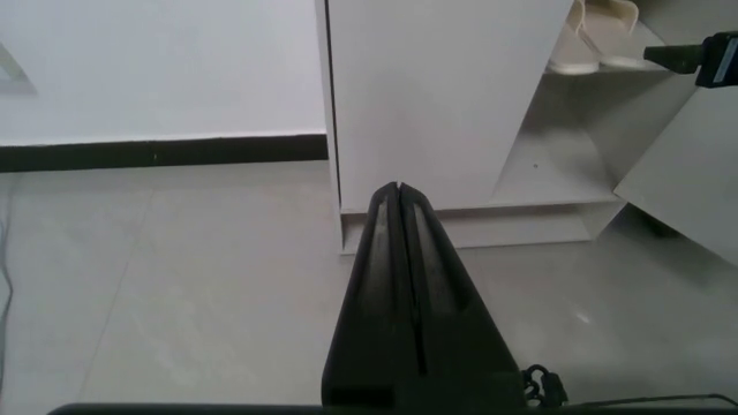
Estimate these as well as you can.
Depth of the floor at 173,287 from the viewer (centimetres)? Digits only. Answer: 60.2
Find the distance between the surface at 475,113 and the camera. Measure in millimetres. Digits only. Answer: 422
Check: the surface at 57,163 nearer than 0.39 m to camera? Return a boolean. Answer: false
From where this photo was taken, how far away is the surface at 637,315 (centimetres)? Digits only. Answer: 60.2
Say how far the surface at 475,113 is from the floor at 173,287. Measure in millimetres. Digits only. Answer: 526
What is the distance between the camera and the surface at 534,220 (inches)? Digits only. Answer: 26.7
